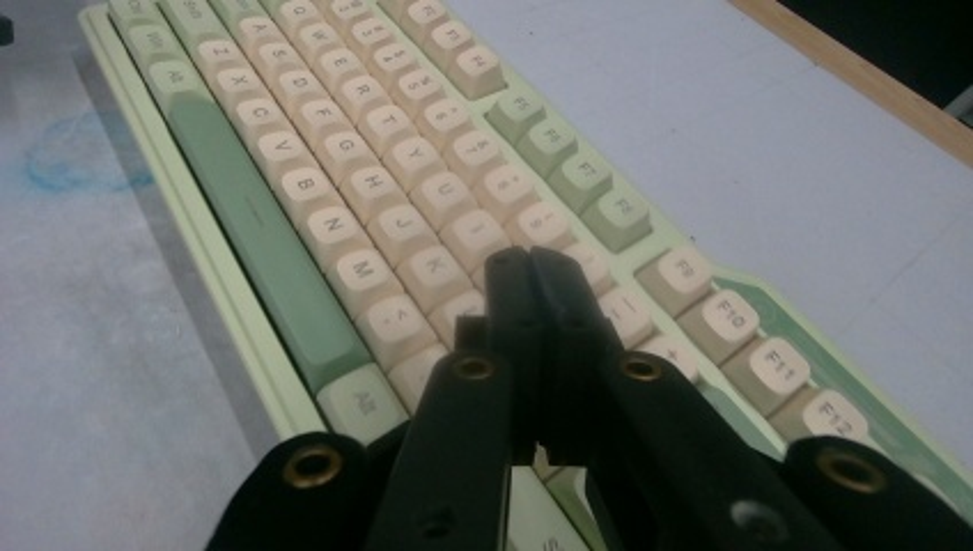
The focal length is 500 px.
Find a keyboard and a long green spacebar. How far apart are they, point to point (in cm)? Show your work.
Keyboard: pixel (363, 157), depth ≈ 17.0 cm
Long green spacebar: pixel (315, 329), depth ≈ 13.5 cm
Offset in the image plane ≈ 5.5 cm
Depth offset = 17.0 − 13.5 = 3.5 cm
Straight-line distance = √(offset in the image plane² + depth offset²) = √(5.5² + 3.5²) = 6.5 cm
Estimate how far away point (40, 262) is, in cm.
16.1
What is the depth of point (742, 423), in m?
0.129
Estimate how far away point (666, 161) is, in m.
0.244
